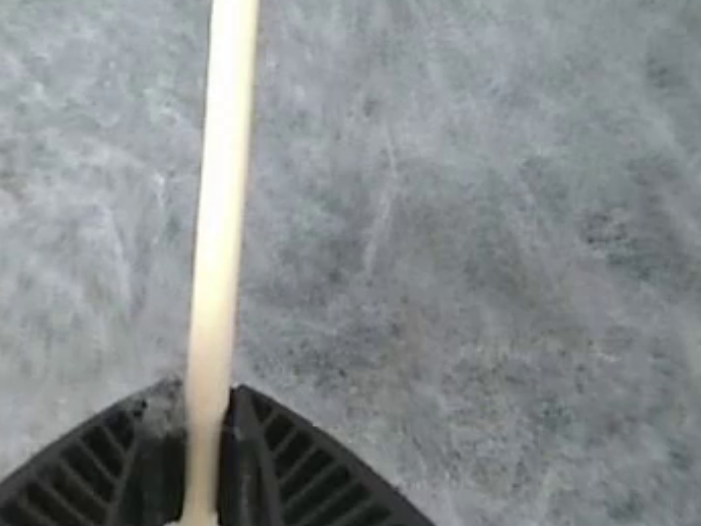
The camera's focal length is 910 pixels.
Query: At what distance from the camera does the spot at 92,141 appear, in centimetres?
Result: roughly 16.1cm
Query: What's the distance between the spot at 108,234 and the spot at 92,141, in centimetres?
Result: roughly 1.7cm
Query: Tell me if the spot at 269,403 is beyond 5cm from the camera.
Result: yep
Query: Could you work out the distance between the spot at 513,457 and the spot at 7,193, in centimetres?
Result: roughly 9.9cm
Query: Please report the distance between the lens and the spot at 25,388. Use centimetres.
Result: roughly 15.8cm
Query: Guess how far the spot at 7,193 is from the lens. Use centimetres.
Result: roughly 16.1cm
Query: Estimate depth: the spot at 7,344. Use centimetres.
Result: roughly 15.9cm
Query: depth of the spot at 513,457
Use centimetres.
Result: roughly 15.5cm
